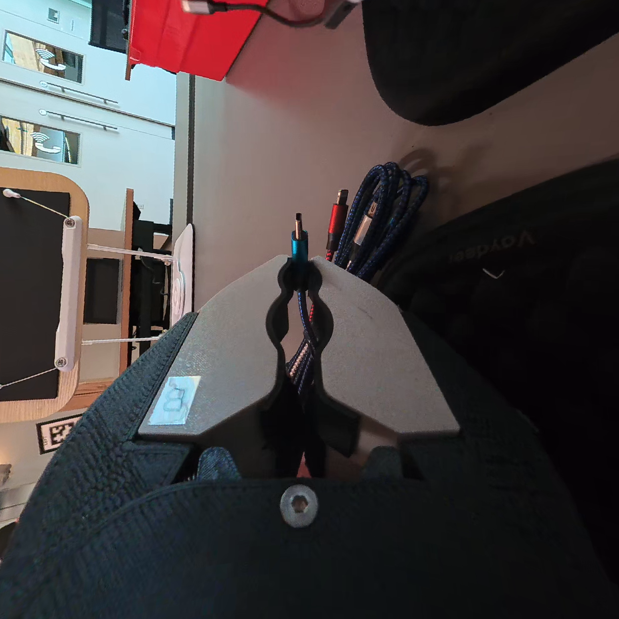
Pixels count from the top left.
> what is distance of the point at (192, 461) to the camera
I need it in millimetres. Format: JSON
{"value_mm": 62}
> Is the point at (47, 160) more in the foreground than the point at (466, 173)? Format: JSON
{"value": false}
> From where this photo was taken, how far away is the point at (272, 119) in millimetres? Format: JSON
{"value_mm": 261}
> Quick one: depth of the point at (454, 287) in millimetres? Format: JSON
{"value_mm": 103}
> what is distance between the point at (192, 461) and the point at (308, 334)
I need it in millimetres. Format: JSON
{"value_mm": 81}
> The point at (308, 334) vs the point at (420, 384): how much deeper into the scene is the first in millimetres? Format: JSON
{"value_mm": 63}
